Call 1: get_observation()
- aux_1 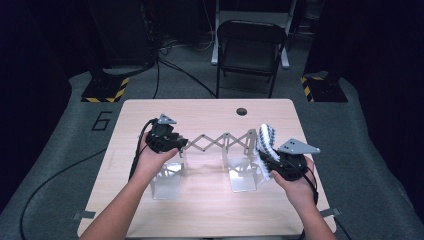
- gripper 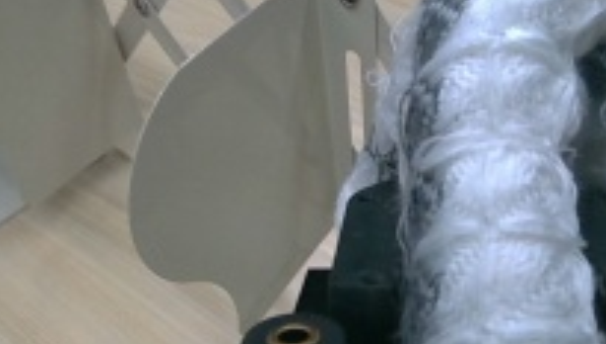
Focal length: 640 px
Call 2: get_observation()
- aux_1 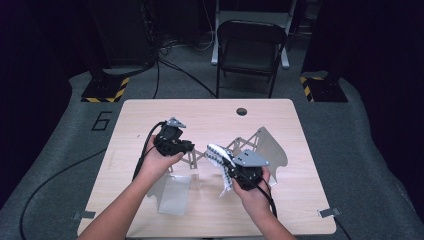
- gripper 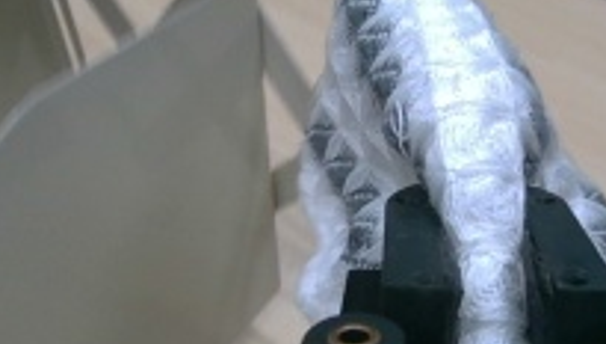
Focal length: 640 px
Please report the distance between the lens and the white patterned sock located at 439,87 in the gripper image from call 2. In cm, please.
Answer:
about 9.3 centimeters
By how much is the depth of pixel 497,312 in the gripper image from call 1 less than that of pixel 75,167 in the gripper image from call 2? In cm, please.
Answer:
8.9 centimeters
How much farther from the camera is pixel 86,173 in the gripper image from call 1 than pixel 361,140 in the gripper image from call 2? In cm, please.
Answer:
27.8 centimeters
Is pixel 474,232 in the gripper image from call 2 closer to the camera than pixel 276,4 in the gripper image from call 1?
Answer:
yes
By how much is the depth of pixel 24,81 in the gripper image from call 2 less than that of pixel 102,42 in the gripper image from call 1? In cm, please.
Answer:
7.6 centimeters
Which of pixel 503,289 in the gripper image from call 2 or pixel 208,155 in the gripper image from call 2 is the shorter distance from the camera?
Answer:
pixel 503,289 in the gripper image from call 2
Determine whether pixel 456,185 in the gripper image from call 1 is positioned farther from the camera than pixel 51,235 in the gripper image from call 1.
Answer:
no
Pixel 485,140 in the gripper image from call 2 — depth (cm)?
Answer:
about 8.7 centimeters
